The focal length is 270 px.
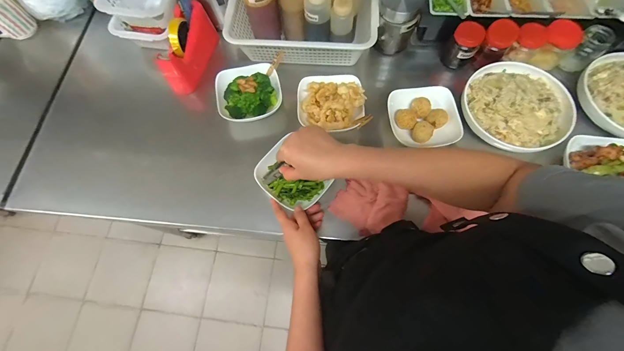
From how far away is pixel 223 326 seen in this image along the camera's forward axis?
1.244 m

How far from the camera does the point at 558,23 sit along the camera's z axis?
0.585 metres

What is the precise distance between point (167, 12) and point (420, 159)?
0.672m

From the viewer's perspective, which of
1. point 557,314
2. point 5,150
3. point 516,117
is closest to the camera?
point 557,314

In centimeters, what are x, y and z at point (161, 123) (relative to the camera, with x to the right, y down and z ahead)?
(-50.4, -17.5, 90.0)

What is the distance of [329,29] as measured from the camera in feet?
2.020

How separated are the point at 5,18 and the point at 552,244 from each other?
118.0cm

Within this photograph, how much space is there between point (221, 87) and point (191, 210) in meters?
0.499

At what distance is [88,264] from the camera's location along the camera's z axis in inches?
60.92

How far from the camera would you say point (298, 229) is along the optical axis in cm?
47.1

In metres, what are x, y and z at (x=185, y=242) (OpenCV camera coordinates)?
(-0.615, 0.325, 1.303)

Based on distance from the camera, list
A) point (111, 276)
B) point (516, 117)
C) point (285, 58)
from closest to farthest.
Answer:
point (516, 117) < point (285, 58) < point (111, 276)

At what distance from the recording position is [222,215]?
100.9 cm

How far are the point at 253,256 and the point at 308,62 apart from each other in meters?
0.963

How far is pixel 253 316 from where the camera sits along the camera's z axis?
1.262 metres

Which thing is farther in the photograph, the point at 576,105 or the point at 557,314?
the point at 576,105

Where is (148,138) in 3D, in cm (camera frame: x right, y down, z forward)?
(-53.5, -12.2, 88.0)

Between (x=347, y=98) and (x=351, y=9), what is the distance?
0.617 feet

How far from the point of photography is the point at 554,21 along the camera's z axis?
586 millimetres

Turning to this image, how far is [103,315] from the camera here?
1336 mm

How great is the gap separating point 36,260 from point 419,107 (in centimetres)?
200.2

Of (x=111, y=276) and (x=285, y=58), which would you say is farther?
(x=111, y=276)

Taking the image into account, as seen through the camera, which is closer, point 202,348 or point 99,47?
point 99,47
